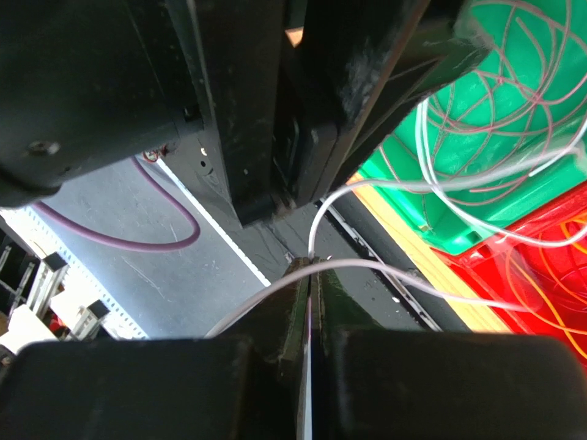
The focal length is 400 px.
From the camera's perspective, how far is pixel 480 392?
1.20 inches

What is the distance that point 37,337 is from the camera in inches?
29.51

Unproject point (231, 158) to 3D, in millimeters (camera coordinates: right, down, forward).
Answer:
(-11, -11, 72)

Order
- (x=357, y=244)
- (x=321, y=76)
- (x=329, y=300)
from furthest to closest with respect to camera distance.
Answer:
(x=357, y=244) → (x=329, y=300) → (x=321, y=76)

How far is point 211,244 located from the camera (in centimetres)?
45.7

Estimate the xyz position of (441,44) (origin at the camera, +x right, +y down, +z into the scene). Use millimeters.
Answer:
(40, -47, 103)

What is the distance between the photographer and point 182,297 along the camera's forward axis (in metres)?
0.548

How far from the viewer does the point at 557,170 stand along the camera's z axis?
0.171 metres

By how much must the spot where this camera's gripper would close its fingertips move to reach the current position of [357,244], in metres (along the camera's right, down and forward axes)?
(0.053, 0.006, 0.210)

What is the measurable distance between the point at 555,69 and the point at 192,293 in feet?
1.508

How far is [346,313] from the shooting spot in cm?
8.8

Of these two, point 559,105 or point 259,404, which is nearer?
point 259,404

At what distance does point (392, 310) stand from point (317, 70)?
0.326 metres

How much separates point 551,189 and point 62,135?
19.1 centimetres

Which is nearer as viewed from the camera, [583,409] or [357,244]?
[583,409]

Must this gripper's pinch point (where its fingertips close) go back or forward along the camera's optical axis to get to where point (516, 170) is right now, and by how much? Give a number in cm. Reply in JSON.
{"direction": "forward", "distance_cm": 5.7}

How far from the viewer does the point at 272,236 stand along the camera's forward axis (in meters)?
0.397

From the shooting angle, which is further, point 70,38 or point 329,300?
point 329,300

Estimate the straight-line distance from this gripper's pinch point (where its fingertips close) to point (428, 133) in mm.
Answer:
167

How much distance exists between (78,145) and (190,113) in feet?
0.061

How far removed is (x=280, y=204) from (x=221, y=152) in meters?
0.038

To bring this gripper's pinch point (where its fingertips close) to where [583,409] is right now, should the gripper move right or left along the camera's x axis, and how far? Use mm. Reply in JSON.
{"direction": "right", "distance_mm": 17}

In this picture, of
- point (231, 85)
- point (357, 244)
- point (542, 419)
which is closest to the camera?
point (542, 419)

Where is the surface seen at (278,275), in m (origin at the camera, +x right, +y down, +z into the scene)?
(-0.015, 0.060, 0.423)

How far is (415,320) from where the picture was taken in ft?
1.187

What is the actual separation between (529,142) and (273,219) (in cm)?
20.2

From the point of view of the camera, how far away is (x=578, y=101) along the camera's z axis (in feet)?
0.699
